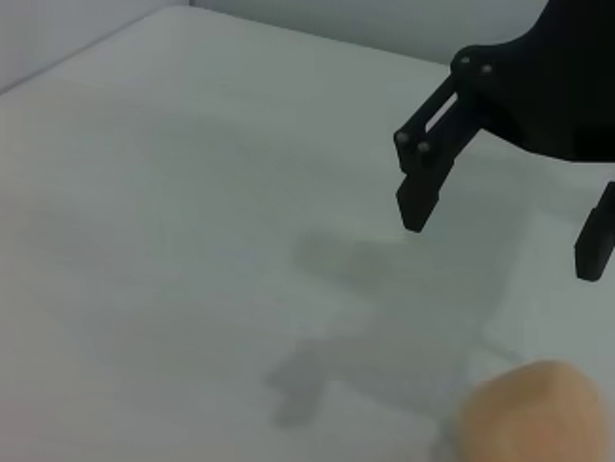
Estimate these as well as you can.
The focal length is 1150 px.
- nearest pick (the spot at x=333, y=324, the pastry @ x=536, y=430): the pastry @ x=536, y=430
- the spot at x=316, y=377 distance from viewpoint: 50.9 cm
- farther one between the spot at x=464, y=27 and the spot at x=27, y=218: the spot at x=464, y=27
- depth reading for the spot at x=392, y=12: 93.6 cm
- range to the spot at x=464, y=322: 57.2 cm
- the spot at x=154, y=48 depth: 86.6 cm
